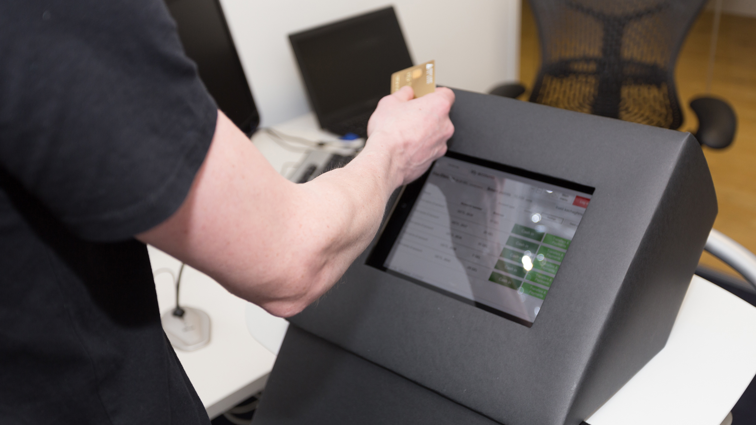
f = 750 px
**Question:** please estimate depth for the spot at pixel (222, 304)
In metres, please. A rough figure will do.
**Answer:** 1.03

**Question:** I want the one farther from the camera, the tablet or the cable on desk near (305, 142).
**Answer:** cable on desk

**Question:** Is the gap between the camera and the gray foam kiosk housing smaller than 1 m? True or false?
**Answer:** True.

**Question:** What's the length of the vector from the laptop near (351, 68) to the cable on desk near (305, 142), in metres? A rough figure will do.
**Answer:** 0.18

**Question:** From the tablet near (483, 234), how far is the black cable near (178, 283), in metres? A rough figure will do.
**Answer:** 0.43

**Question:** Between the spot at pixel (398, 139) and the gray foam kiosk housing near (485, 348), what's the distance, in metres? A rough figure will do.
**Answer:** 0.22

**Question:** Give me the depth of the black cable near (178, 283). In metres, please. A rough figure will do.
**Answer:** 0.98

